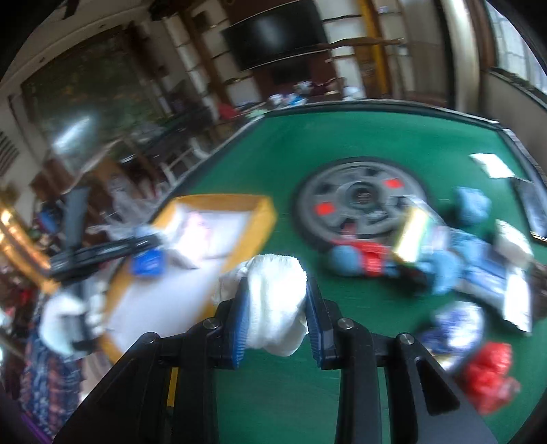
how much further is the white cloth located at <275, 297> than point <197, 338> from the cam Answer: 4.1 cm
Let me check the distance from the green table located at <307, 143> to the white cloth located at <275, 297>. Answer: 41.3 cm
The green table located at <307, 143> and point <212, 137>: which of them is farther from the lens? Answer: point <212, 137>
